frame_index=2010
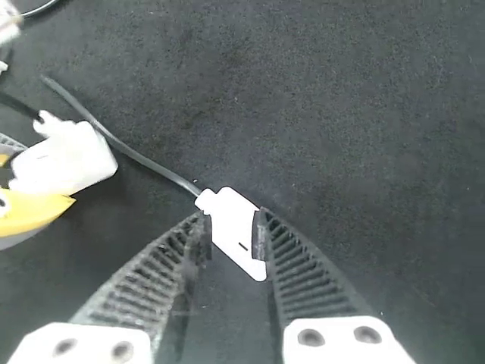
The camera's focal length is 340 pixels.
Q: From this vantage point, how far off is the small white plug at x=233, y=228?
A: 19 centimeters.
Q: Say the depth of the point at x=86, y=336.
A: 7 centimeters.
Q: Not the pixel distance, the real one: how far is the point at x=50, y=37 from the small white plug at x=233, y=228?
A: 17 centimeters.
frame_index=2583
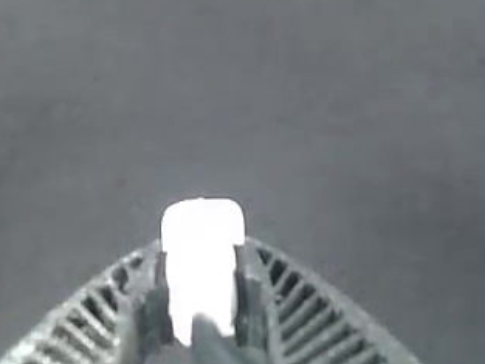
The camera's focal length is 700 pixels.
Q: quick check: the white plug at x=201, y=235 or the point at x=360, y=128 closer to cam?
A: The white plug at x=201, y=235.
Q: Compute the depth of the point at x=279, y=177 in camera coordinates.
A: 24 centimeters.
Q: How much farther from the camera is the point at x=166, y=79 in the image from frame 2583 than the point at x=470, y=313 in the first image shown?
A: 5 centimeters.
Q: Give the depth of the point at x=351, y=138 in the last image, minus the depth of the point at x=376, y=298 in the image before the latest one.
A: 5 centimeters.
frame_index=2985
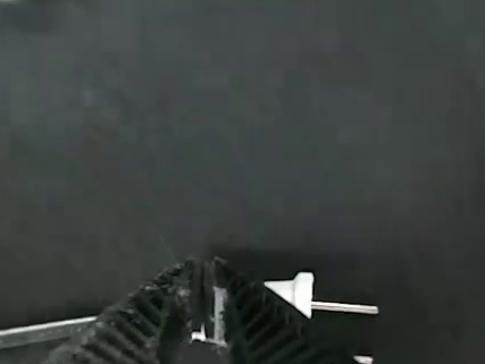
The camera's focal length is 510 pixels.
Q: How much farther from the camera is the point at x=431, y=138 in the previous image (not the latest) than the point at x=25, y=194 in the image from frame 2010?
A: 7 centimeters.
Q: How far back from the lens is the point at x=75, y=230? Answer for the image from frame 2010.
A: 20 centimeters.
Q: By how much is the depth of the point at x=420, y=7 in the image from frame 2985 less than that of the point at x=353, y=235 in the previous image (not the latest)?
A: 13 centimeters.
